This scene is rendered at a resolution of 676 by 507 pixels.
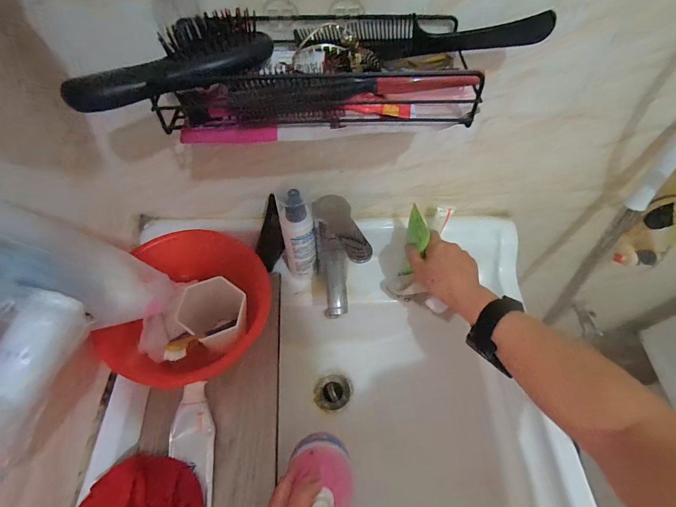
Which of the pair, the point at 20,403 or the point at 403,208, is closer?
the point at 20,403

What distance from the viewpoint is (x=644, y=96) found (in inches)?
15.61

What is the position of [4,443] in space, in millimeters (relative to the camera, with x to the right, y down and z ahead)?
(-232, 132, 239)

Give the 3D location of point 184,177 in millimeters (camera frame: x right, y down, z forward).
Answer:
(-217, -108, 487)

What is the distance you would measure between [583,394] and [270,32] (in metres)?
0.427

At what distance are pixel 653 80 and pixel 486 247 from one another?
0.931 feet

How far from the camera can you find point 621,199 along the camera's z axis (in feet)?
1.764

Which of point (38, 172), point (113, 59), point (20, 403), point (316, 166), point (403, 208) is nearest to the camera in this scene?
point (20, 403)

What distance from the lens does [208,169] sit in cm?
48.1

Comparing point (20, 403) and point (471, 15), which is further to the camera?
point (471, 15)

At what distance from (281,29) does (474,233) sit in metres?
0.419

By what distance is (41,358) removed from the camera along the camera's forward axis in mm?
266

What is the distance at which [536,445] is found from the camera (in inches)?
17.67

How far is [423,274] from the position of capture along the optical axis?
45.8cm

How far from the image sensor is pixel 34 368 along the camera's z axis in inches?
10.28

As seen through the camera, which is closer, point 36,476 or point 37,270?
point 37,270

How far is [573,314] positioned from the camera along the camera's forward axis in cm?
87.9

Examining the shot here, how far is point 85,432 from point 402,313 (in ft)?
1.543

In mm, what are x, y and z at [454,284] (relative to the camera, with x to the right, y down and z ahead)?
(142, 38, 419)

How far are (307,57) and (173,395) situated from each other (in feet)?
1.422

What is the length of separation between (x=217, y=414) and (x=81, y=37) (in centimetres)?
43.2

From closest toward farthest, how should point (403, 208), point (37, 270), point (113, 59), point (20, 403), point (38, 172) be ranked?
1. point (20, 403)
2. point (37, 270)
3. point (113, 59)
4. point (38, 172)
5. point (403, 208)

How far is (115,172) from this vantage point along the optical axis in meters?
0.458
